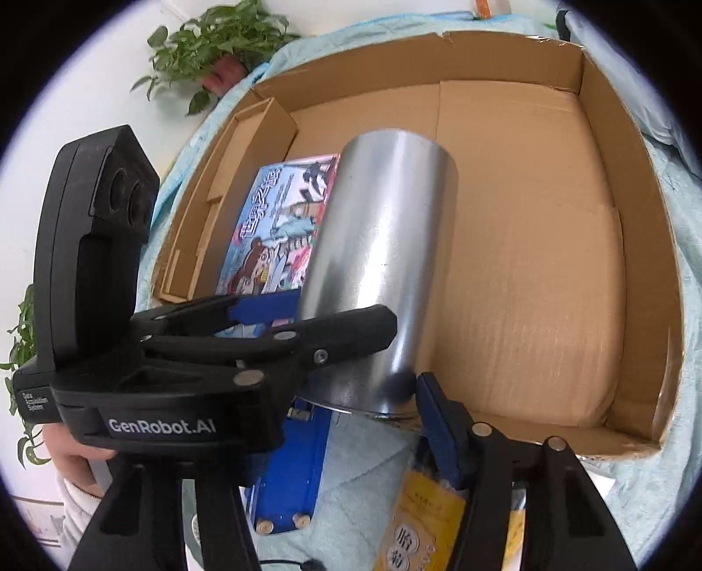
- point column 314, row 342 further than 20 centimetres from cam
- No
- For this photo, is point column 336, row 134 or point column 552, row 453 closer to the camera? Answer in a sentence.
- Looking at point column 336, row 134 and point column 552, row 453, what sits nearer the lens is point column 552, row 453.
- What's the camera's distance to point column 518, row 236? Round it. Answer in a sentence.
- In camera coordinates, point column 518, row 236 has a depth of 18 centimetres.
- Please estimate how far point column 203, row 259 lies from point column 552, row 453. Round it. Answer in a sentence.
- Point column 203, row 259 and point column 552, row 453 sit about 28 centimetres from each other.
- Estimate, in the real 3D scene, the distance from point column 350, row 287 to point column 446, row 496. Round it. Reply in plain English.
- Straight-line distance, point column 350, row 287 to point column 446, row 496: 10 centimetres.
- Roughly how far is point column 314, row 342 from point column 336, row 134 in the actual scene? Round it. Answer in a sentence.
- The distance from point column 314, row 342 to point column 336, row 134 is 30 centimetres.
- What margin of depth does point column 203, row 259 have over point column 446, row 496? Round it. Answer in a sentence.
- Point column 203, row 259 is more remote from the camera than point column 446, row 496 by 13 centimetres.
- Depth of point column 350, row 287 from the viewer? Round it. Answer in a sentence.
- The camera depth at point column 350, row 287 is 12 centimetres.
